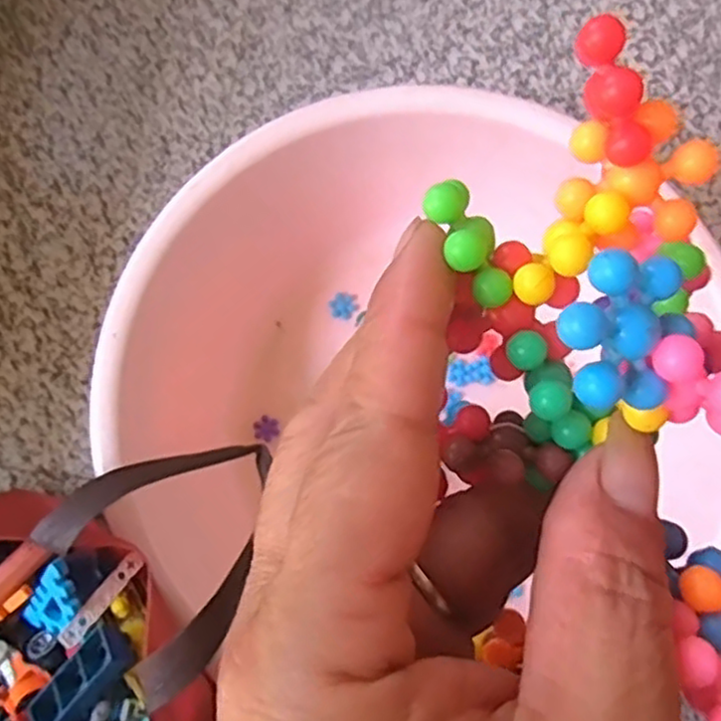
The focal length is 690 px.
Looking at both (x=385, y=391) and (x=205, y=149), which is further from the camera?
(x=205, y=149)

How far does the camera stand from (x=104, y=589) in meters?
0.45

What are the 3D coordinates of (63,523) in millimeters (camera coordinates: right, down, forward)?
(-168, 91, 398)

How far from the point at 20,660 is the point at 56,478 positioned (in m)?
0.28

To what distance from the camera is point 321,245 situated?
681 mm

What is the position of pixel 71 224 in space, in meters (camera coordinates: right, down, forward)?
(-0.315, -0.149, 0.751)

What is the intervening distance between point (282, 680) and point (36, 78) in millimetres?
873

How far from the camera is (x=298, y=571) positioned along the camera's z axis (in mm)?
102

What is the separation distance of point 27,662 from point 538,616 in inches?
16.96

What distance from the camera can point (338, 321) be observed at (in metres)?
0.71

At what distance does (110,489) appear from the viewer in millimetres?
412

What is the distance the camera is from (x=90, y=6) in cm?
80.9

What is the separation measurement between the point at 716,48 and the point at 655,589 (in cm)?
82.1

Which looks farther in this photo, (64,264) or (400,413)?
(64,264)

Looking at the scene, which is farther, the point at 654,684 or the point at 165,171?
the point at 165,171

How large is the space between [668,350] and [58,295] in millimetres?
731

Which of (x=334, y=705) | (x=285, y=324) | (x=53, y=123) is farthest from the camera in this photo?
(x=53, y=123)

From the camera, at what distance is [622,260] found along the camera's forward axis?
0.11m

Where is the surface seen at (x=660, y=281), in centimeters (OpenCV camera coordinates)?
(4.8, -1.3, 11.0)

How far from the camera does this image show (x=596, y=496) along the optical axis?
4.65 inches

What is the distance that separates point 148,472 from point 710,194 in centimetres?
61.6

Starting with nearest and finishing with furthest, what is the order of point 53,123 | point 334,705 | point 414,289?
point 334,705 < point 414,289 < point 53,123

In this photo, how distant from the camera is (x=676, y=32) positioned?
75.4 cm
